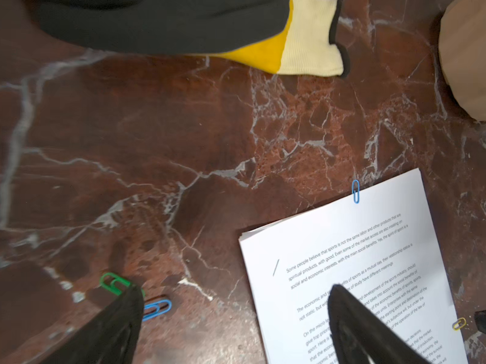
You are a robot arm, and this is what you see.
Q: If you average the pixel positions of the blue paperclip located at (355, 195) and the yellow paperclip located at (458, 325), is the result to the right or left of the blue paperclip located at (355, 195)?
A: right
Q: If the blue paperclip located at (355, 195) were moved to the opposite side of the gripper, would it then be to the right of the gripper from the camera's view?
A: no
